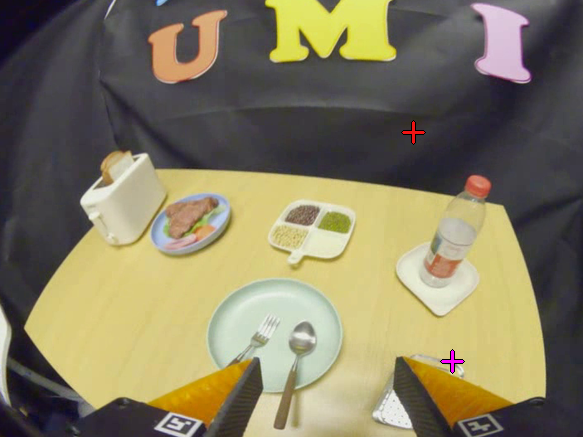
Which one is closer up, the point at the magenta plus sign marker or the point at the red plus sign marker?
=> Going with the point at the magenta plus sign marker.
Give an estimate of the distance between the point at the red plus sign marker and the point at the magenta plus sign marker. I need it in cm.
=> About 62.6 cm.
